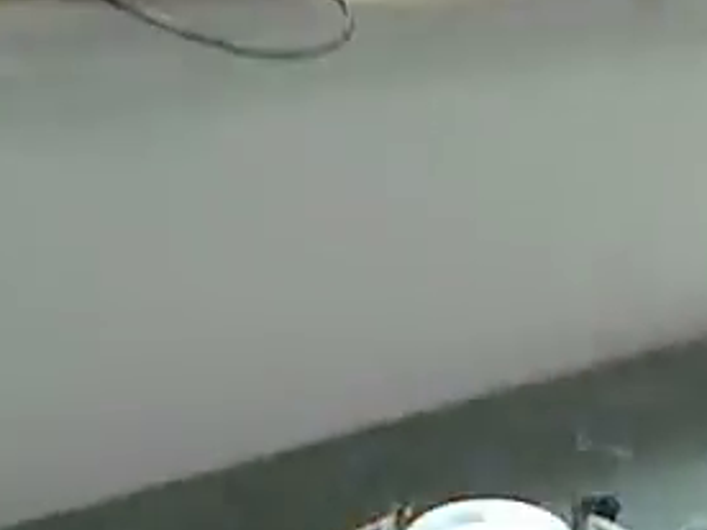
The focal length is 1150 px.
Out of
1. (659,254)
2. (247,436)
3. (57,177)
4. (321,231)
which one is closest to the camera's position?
(57,177)

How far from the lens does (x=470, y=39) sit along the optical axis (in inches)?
22.45

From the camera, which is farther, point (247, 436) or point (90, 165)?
point (247, 436)

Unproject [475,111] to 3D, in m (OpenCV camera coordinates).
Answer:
(0.062, -0.078, 0.591)

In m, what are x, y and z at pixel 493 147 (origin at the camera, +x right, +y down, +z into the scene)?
(0.073, -0.062, 0.607)

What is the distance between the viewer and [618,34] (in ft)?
1.981

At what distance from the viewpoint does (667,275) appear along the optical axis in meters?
0.708

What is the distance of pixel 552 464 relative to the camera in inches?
25.06

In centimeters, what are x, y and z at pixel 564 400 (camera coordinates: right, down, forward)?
(12.8, 8.2, 68.7)

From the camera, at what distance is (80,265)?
54.4cm

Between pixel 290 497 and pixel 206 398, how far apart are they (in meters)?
0.069

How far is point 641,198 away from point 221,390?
265 millimetres

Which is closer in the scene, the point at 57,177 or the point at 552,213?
the point at 57,177

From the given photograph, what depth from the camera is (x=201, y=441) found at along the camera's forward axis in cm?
62.0

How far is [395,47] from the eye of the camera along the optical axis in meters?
0.555

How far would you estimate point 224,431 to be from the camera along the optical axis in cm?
62.3

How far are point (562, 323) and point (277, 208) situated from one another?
21.0 centimetres

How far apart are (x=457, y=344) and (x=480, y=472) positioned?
0.077 m

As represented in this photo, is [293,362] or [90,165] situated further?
[293,362]

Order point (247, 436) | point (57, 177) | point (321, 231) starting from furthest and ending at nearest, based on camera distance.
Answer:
point (247, 436), point (321, 231), point (57, 177)

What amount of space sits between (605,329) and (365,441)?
6.78 inches

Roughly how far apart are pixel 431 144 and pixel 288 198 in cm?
7.9

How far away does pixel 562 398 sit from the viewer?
69.0cm
